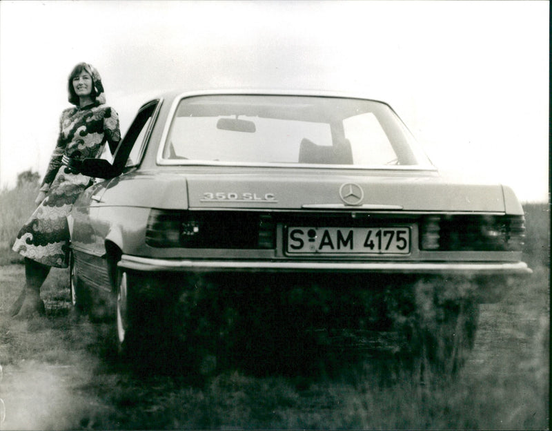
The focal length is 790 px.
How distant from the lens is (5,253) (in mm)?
5238

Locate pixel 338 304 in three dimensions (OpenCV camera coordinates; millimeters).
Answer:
(290, 415, 3688)

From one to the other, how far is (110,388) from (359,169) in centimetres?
170

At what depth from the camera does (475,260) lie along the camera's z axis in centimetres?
386

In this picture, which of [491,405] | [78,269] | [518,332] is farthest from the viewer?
[78,269]

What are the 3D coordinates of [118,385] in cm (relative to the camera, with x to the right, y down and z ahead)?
(-80, 85, 400)

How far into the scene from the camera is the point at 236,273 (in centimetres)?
363

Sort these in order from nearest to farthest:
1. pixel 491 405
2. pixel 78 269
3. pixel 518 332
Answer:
pixel 491 405
pixel 518 332
pixel 78 269

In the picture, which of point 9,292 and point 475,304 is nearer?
point 475,304

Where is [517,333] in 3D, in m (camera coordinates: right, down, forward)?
(1.36, 0.66, 4.48)

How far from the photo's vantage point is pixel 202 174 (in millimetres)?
3904

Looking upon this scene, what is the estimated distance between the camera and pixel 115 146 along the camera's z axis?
18.7 feet

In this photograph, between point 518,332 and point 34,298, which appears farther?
point 34,298

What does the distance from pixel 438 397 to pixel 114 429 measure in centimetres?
149

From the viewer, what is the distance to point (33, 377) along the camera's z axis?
14.0 feet

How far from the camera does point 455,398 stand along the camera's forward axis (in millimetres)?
3697

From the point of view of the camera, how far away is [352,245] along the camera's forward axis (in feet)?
12.3

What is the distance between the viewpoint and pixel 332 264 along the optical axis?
3701 mm

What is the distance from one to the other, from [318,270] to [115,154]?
2137 millimetres

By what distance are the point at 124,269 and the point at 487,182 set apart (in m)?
1.83

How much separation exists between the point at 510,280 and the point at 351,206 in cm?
87

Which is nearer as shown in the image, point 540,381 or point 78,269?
point 540,381

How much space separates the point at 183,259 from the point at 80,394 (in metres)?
0.88
